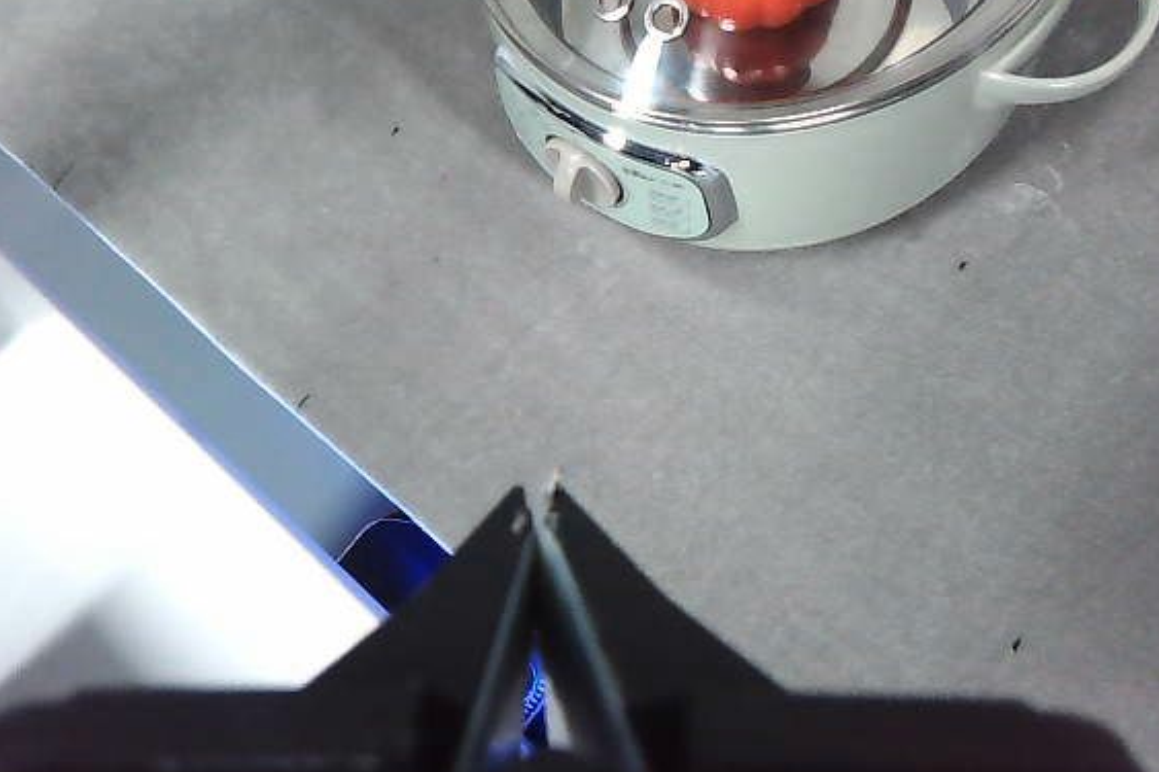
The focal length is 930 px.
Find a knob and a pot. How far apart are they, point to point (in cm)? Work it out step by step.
Knob: at (583, 180), depth: about 39.2 cm
Pot: at (793, 136), depth: about 33.1 cm
Offset across the image: about 7.2 cm
Depth offset = 39.2 - 33.1 = 6.1 cm
Distance = sqrt(offset across the image^2 + depth offset^2) = sqrt(7.2^2 + 6.1^2) = 9.4 cm
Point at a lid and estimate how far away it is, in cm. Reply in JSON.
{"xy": [888, 23], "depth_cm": 44.8}
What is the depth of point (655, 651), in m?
0.086
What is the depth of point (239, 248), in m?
0.522
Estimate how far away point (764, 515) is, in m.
0.419
